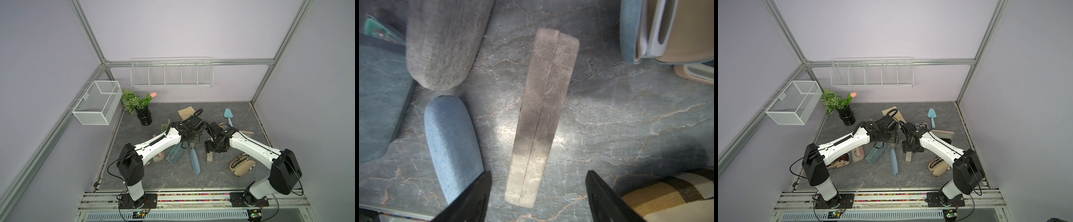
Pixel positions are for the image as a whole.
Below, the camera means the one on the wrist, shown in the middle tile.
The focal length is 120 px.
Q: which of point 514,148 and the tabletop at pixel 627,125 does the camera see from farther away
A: The tabletop at pixel 627,125.
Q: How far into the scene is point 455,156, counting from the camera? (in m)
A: About 0.136 m.
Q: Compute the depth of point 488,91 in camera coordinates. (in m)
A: About 0.171 m.
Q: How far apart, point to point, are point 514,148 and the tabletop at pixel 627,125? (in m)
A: About 0.154 m.
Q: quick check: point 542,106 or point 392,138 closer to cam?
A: Point 542,106.
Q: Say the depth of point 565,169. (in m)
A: About 0.192 m.
